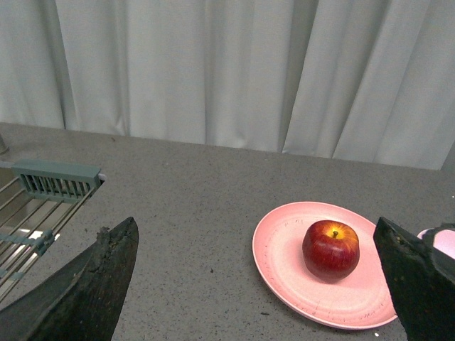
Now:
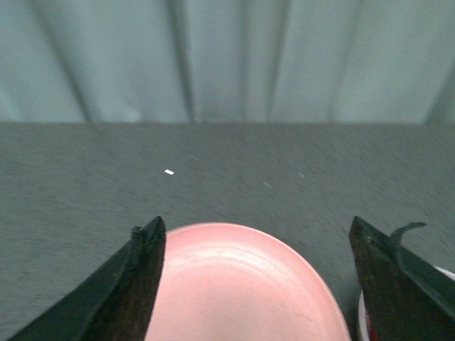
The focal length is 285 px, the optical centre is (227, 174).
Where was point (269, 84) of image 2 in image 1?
[336, 132]
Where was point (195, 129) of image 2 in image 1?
[282, 157]
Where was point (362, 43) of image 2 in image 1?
[399, 113]
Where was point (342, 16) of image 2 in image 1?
[389, 97]
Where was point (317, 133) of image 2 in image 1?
[365, 168]
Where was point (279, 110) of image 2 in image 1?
[340, 150]
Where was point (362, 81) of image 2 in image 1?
[398, 136]
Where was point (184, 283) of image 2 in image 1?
[298, 232]
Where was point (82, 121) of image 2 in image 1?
[204, 143]
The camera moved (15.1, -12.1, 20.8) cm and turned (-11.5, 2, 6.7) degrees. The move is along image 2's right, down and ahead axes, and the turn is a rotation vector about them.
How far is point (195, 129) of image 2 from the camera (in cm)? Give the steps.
Match in image 1: (282, 157)
Lens distortion: small
Corrected for the turn = (282, 157) rotated by (11.5, -2, -6.7) degrees = (268, 92)
Parallax in x = 268 − 195 = 73 px
Pixels from centre = 268 − 227 = 41 px
Depth = (focal length × move right − pixels from centre × move ahead) / parallax = (285 × 15.1 − 41 × 20.8) / 73 = (4303.5 − 852.8) / 73 = 3450.7 / 73 = 47.3 cm
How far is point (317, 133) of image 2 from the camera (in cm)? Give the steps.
Match in image 1: (365, 168)
Lens distortion: small
Corrected for the turn = (365, 168) rotated by (11.5, -2, -6.7) degrees = (352, 94)
Parallax in y = 94 − 133 = -39 px
Pixels from centre = 94 − 174 = -80 px
Depth = (focal length × move down − pixels from centre × move ahead) / parallax = (285 × (-12.1) − (-80) × 20.8) / (-39) = (-3448.5 − (-1664)) / (-39) = -1784.5 / (-39) = 45.8 cm
